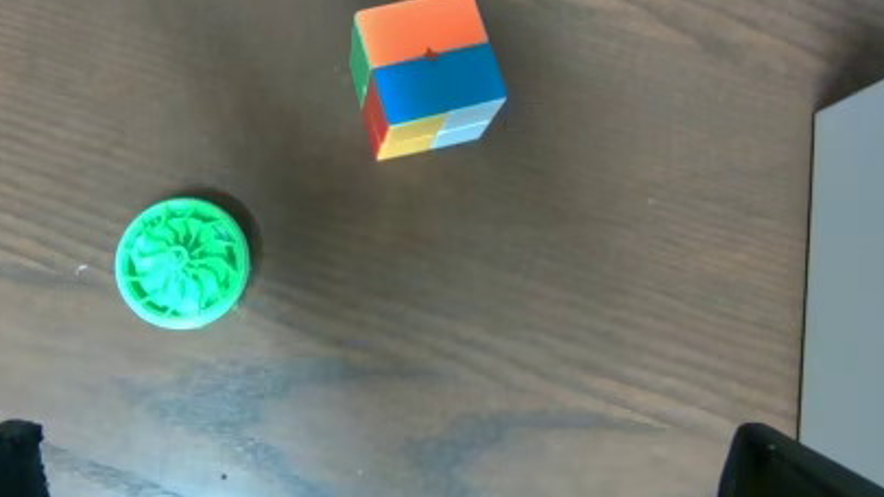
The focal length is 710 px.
Question: If the green round toy switched sides relative to the gripper, would it end up on the camera's left?
Answer: No.

Question: Consider two statements: the multicoloured cube at column 428, row 86 is to the right of the green round toy, and the multicoloured cube at column 428, row 86 is to the left of the green round toy. Which statement fails, the second claim or the first claim?
Answer: The second claim.

Question: If a loop walks image rows from top to bottom, which of the green round toy or the multicoloured cube at column 428, row 86 does it hit first?
Answer: The multicoloured cube.

